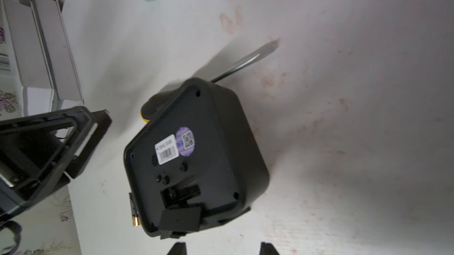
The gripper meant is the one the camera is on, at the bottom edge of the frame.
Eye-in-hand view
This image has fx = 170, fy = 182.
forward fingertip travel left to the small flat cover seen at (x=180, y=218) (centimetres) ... 4.9
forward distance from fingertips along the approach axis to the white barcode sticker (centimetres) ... 8.3
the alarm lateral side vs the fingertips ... left
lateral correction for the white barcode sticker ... left
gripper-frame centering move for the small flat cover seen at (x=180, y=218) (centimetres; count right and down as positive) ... -3.5, 2.7
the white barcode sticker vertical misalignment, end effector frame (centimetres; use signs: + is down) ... -1.8
